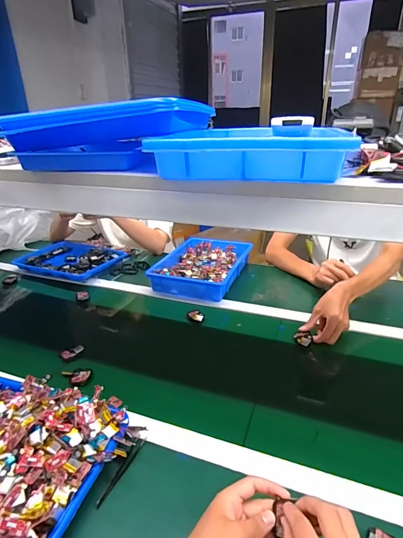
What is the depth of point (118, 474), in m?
0.506
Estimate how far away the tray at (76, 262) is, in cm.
113.9
